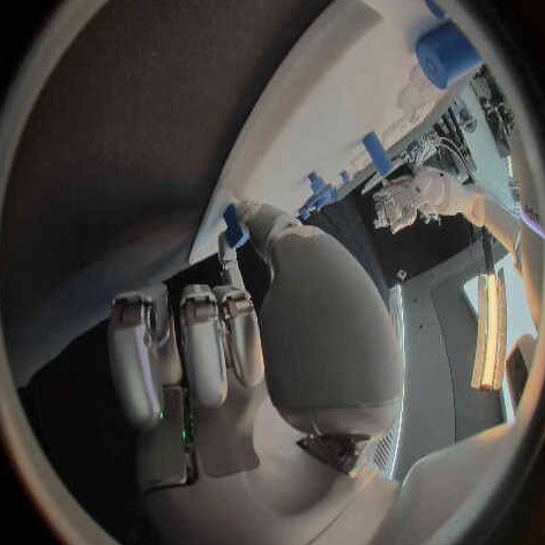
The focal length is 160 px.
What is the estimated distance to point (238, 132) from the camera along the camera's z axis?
0.230ft

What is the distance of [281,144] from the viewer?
0.235 ft

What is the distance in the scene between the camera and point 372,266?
1875 millimetres

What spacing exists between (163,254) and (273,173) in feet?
0.367

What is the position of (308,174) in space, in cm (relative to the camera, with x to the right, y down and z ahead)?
(3.3, -7.0, 12.8)

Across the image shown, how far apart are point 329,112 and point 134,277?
186mm

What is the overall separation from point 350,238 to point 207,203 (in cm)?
175.0

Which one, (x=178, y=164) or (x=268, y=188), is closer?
(x=178, y=164)

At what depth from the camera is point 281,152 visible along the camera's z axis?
0.078 meters

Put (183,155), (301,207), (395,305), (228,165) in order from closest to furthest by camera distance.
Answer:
(183,155) < (228,165) < (301,207) < (395,305)

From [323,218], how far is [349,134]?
1.299 metres

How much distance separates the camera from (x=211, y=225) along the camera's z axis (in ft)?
0.426

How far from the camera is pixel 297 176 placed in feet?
0.391

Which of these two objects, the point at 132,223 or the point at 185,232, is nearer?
the point at 132,223

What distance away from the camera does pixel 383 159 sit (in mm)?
114

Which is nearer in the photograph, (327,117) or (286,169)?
(327,117)

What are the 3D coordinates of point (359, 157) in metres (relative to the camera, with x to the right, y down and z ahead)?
(0.139, -0.144, 0.198)

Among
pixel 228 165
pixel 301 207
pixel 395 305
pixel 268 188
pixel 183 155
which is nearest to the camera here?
pixel 183 155

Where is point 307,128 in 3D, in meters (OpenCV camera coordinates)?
(0.019, -0.061, 0.069)

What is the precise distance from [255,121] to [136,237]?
3.72 inches

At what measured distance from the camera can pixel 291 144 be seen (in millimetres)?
76

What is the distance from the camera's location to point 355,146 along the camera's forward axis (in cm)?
12.6

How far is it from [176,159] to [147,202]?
0.089 feet
